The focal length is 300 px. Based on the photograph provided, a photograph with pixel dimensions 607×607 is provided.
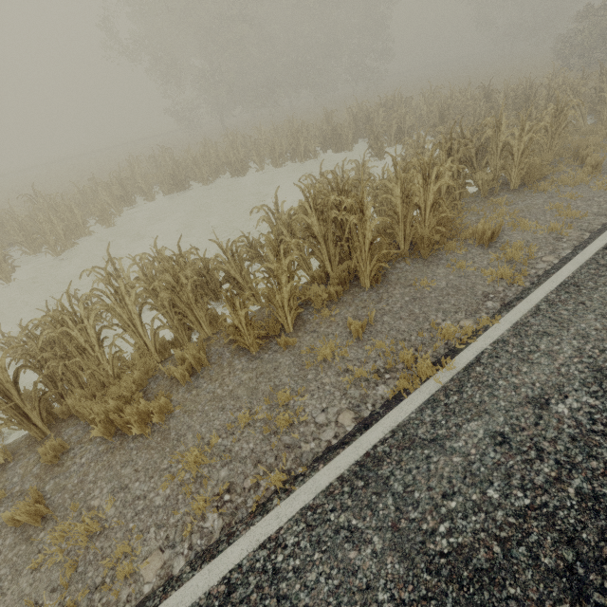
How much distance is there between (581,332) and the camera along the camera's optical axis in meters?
3.77

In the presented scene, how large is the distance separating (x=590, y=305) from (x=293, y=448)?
4343 millimetres

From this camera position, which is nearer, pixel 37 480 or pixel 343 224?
pixel 37 480

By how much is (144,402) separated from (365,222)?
4231mm

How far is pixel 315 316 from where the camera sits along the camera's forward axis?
5.18m

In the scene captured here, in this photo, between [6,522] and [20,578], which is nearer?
[20,578]

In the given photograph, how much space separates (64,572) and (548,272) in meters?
7.31

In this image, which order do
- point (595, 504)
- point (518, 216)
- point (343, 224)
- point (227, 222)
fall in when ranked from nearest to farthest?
point (595, 504) < point (343, 224) < point (518, 216) < point (227, 222)

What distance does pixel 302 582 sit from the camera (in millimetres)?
2402

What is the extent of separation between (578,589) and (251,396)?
3.40m

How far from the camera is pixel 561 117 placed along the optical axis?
8273mm

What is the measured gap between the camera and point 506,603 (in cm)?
208

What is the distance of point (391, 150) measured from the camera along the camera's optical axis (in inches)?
594

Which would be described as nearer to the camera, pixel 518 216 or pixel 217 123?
pixel 518 216

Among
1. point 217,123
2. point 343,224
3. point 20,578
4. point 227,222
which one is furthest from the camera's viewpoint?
point 217,123

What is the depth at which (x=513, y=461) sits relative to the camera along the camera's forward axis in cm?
277

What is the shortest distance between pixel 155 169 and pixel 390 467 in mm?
21315

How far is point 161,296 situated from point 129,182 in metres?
13.3

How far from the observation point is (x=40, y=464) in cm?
396

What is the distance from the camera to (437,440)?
3076mm

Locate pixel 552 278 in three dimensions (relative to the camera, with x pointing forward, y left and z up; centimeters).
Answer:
(472, -387, 39)
